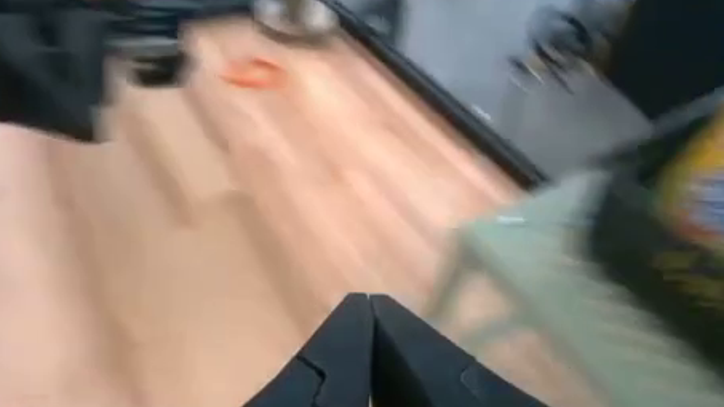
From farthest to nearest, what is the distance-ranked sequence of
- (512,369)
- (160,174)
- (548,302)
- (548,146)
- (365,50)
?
(548,146)
(365,50)
(160,174)
(512,369)
(548,302)

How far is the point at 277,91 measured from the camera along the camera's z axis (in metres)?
0.586

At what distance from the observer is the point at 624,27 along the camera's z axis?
89.01 inches

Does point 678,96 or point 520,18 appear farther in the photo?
point 520,18

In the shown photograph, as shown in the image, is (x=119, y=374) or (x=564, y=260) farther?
(x=119, y=374)

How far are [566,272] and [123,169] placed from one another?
1.263 feet

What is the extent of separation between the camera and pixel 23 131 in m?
0.477

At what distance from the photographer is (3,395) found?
30.3cm

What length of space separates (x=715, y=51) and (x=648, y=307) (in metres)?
2.259

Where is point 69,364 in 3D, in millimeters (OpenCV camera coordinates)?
(-194, 107, 324)

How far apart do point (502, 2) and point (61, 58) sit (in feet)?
10.178

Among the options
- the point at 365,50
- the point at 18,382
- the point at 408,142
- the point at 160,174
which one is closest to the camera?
the point at 18,382

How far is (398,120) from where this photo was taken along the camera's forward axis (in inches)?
22.80

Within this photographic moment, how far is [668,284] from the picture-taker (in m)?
0.216

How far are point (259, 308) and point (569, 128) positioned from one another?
2.061 metres

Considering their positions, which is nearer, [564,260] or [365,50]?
[564,260]

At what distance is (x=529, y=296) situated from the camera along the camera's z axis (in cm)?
23.0

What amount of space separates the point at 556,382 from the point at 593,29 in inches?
94.20

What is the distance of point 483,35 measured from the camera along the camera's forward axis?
2.695 meters

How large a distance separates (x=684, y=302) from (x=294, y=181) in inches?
13.34

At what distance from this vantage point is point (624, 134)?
2.206 meters

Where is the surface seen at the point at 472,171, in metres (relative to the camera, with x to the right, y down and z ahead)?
(0.110, -0.032, 0.534)

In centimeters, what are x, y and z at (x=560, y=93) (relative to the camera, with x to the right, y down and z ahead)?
(87.6, -48.8, 237.9)
